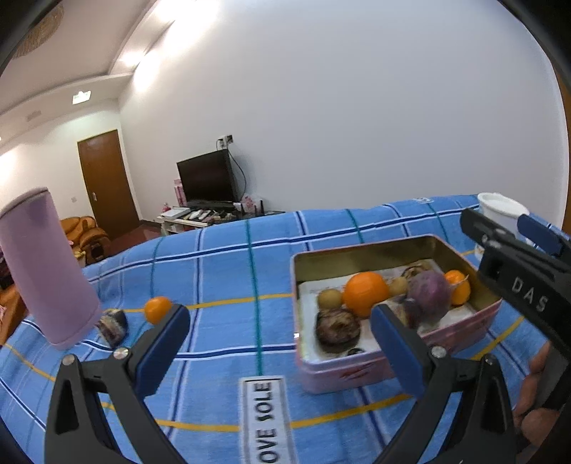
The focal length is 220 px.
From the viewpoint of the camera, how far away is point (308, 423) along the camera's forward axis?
120mm

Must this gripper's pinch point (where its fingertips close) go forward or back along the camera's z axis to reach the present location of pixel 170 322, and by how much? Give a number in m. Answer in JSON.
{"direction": "back", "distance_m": 0.044}

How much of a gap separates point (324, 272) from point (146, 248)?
291 millimetres

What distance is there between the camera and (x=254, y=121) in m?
1.460

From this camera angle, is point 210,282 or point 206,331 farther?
point 210,282

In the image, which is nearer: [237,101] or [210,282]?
[210,282]

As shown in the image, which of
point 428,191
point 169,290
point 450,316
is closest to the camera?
point 450,316

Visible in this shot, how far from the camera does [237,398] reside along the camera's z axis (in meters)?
0.146

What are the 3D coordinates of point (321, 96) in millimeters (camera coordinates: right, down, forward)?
(259, -911, 1106)

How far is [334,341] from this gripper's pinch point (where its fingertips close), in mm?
79

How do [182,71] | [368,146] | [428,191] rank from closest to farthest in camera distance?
[428,191] → [368,146] → [182,71]

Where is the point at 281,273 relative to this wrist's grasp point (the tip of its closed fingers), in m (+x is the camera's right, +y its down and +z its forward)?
(0.003, 0.004, 0.158)

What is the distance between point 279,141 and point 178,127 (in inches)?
54.41

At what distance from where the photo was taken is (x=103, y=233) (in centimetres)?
243.4

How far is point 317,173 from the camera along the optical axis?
137.7cm

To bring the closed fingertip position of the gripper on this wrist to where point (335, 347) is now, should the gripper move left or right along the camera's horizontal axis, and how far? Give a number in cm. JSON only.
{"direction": "right", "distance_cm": 4.9}

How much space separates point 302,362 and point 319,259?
0.491 feet

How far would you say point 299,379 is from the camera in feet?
0.524

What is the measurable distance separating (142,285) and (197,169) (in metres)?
1.795

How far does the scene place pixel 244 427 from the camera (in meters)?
0.120

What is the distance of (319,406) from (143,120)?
3.632 m

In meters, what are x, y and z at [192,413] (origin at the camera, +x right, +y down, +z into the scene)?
(-0.073, 0.142, 0.131)

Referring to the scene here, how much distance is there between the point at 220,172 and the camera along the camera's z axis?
1679 mm

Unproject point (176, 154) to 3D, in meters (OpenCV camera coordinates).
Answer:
(-1.204, -1.055, 2.196)

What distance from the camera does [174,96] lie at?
71.55 inches

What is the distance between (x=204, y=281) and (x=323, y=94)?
4.319 ft

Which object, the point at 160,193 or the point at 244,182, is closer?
the point at 244,182
